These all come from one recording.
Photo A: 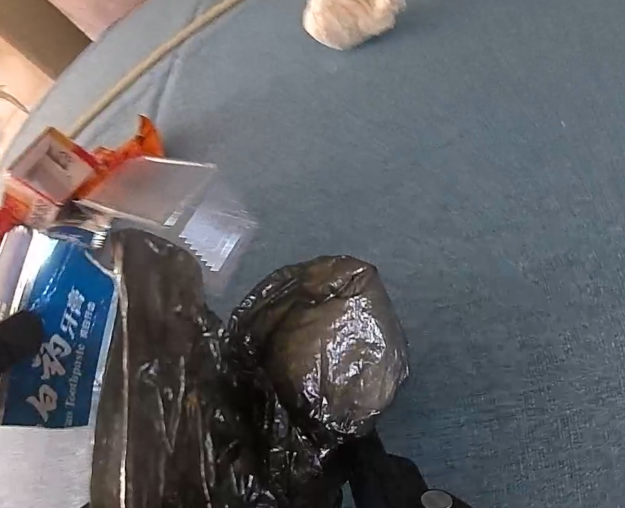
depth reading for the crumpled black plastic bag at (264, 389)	9 centimetres
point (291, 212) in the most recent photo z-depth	19 centimetres
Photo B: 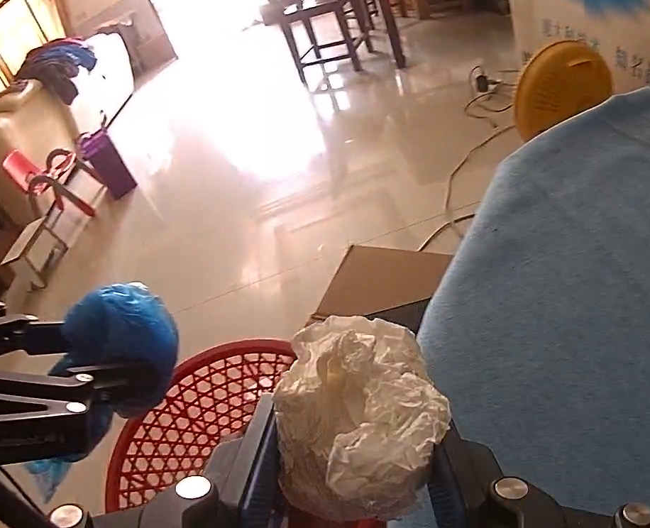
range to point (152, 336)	21 centimetres
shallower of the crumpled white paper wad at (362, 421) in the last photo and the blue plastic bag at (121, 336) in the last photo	the crumpled white paper wad
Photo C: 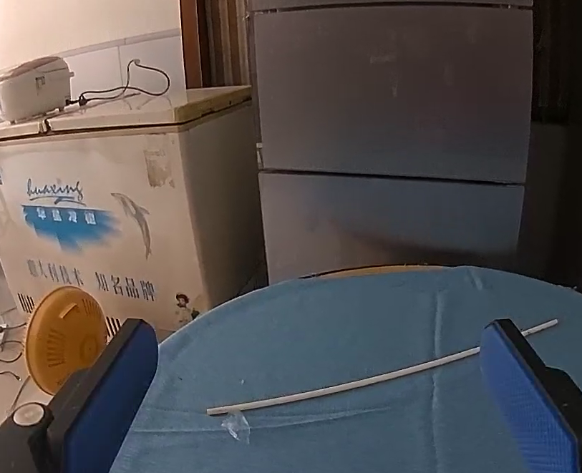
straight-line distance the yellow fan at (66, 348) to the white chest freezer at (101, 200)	45 centimetres
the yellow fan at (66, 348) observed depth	111 centimetres
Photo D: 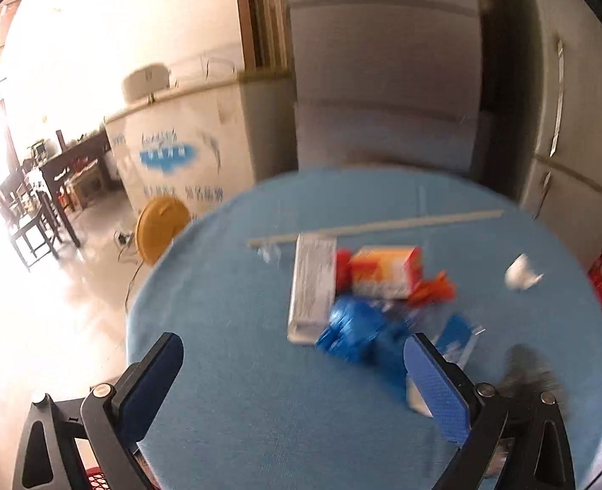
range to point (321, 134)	79 centimetres
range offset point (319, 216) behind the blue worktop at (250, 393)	26 centimetres
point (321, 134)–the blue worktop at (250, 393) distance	76 centimetres
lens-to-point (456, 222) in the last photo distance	45 centimetres
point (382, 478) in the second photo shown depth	9 centimetres
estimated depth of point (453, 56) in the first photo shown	20 centimetres
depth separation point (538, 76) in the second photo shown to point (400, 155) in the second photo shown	62 centimetres
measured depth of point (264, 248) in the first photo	19 centimetres
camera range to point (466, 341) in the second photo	24 centimetres
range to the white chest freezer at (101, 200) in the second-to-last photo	122 centimetres
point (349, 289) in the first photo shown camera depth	10 centimetres
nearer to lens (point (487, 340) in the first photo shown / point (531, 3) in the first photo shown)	point (487, 340) in the first photo shown
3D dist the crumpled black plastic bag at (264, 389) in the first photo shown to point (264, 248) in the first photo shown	10 centimetres
